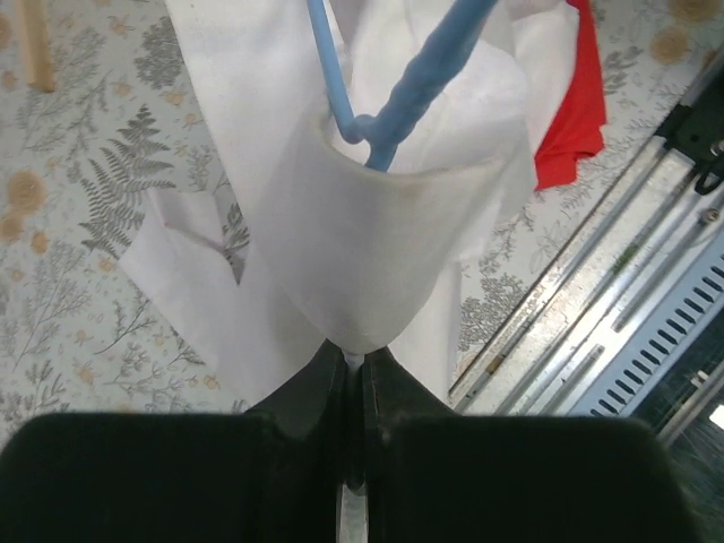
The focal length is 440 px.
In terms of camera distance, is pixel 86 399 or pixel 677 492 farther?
pixel 86 399

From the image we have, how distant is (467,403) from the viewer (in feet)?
1.296

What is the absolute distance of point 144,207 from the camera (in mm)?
439

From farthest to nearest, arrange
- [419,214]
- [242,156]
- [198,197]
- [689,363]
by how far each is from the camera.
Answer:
1. [198,197]
2. [689,363]
3. [242,156]
4. [419,214]

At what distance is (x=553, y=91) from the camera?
0.325 m

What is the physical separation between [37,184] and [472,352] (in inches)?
18.64

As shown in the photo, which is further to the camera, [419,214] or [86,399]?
[86,399]

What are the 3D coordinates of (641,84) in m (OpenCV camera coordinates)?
(0.234, -0.163, 0.366)

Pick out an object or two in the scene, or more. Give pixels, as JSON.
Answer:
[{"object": "blue wire hanger", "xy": [413, 85]}]

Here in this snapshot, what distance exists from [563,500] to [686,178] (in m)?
0.430

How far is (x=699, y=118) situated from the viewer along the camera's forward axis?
13.92 inches

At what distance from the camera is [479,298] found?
39.1 centimetres

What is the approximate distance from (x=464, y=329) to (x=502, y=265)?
2.61 inches

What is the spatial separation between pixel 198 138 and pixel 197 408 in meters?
0.267

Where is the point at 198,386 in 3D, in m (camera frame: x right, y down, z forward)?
(-0.165, 0.108, 0.435)

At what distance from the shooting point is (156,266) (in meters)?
0.438

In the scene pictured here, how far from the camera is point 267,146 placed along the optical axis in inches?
5.51

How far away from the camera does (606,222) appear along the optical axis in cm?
37.3
